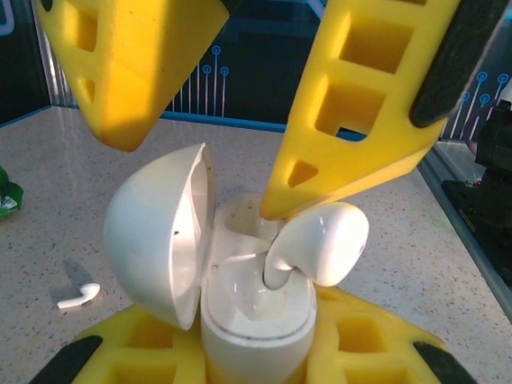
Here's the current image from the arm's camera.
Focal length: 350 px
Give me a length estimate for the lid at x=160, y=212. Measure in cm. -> 3.1 cm
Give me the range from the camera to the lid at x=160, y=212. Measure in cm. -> 6.2 cm
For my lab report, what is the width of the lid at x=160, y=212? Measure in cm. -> 2.0 cm
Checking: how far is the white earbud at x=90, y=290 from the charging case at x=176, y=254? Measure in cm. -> 26.2 cm
